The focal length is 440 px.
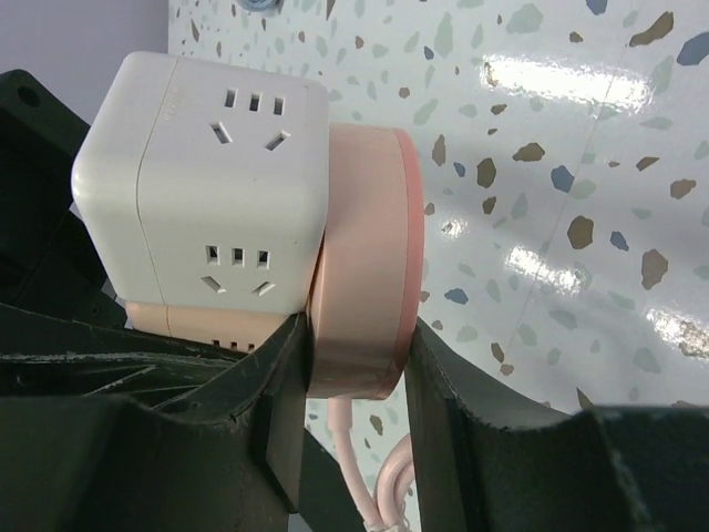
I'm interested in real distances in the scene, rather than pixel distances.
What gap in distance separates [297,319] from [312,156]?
5.2 centimetres

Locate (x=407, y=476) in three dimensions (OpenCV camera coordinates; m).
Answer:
(0.019, 0.086, 0.184)

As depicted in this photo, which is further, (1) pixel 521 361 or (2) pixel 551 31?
(1) pixel 521 361

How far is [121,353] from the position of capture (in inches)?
5.70

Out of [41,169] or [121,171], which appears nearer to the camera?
[121,171]

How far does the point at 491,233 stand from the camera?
288 mm

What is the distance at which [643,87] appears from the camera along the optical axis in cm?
21.6

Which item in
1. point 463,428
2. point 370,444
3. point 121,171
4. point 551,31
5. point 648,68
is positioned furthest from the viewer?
point 370,444

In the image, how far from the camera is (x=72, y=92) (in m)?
0.594

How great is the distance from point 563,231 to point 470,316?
88 millimetres

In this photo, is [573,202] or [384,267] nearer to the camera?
[384,267]

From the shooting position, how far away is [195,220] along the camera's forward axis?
0.340 feet

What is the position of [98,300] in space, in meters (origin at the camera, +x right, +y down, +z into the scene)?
(-0.120, 0.013, 0.196)

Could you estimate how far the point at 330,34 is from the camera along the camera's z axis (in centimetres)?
36.8

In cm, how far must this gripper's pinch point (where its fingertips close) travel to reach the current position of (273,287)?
3.6

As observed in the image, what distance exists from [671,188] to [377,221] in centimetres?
17.9

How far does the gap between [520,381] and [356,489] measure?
0.150 metres

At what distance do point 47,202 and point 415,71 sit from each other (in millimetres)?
244

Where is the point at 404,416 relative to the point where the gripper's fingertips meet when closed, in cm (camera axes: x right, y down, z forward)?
(3.7, 10.4, 22.2)

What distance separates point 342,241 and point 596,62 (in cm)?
20.0

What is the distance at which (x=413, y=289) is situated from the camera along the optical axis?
12.0cm

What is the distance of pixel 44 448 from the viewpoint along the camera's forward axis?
3.1cm

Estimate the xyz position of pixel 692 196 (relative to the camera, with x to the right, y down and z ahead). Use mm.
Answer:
(159, -37, 208)

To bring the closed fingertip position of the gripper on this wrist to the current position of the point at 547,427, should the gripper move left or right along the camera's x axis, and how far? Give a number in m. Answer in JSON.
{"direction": "right", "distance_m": 0.019}

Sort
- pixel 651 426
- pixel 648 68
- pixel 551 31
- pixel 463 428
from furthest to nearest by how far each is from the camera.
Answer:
pixel 551 31 > pixel 648 68 > pixel 463 428 > pixel 651 426

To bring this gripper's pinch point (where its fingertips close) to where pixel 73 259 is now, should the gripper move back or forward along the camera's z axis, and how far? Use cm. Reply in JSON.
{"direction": "forward", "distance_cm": 5.1}

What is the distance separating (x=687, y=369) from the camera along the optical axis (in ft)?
0.721
